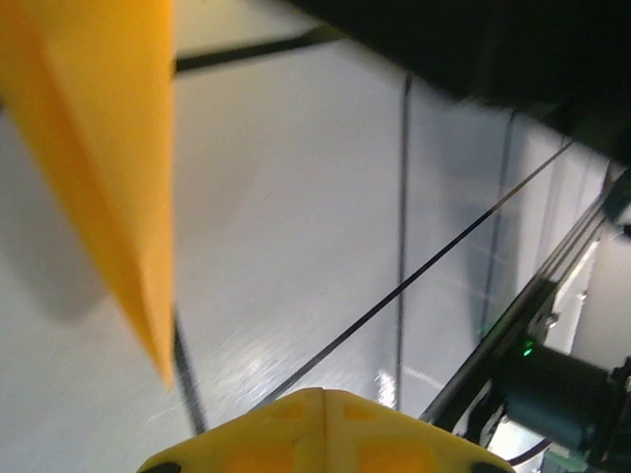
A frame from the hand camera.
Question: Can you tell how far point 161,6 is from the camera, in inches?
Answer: approx. 3.3 in

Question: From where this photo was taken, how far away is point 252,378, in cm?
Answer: approx. 13.5 cm

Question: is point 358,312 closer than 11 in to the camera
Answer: yes

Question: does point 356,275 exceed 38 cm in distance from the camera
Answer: no

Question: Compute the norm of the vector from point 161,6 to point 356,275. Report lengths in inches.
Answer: approx. 4.2 in

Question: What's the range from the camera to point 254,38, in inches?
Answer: approx. 4.1 in

